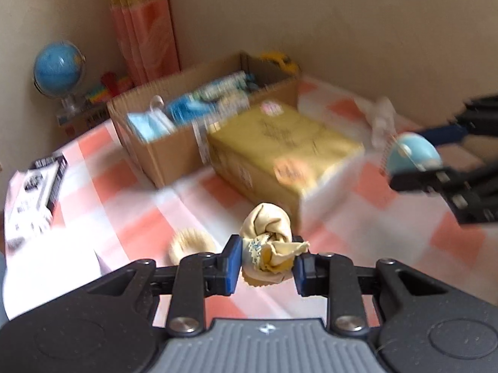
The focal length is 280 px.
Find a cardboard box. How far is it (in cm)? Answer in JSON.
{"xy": [281, 157], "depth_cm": 24.4}
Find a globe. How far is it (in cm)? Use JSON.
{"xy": [59, 68], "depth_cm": 72.7}
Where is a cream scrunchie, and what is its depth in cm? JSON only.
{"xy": [191, 241], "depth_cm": 24.4}
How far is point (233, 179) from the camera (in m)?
0.290
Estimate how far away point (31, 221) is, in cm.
24.9
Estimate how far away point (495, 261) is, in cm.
20.5
